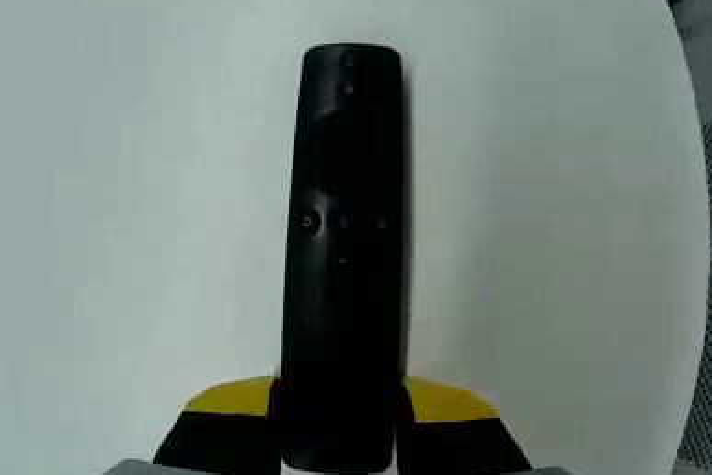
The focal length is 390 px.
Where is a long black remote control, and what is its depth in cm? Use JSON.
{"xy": [337, 389], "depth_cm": 10.2}
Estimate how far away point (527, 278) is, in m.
0.13
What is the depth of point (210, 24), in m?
0.17
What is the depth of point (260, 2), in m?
0.17
